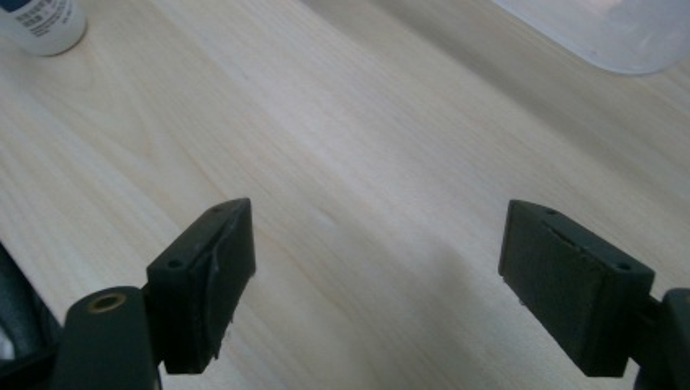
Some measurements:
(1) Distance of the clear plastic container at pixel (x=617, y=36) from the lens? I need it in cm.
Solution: Roughly 15.2cm.
